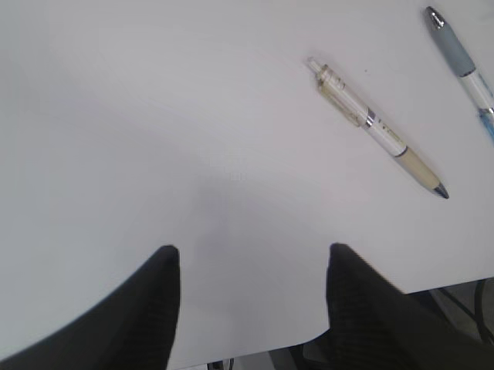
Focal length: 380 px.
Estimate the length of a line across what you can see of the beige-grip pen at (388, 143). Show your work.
Actual size ≈ 14.4 cm
Edges: (308, 63), (440, 195)
Size in the image = √((440 − 308)² + (195 − 63)²) = 187 px
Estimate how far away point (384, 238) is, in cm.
29.8
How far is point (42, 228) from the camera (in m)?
0.254
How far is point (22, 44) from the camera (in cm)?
23.5
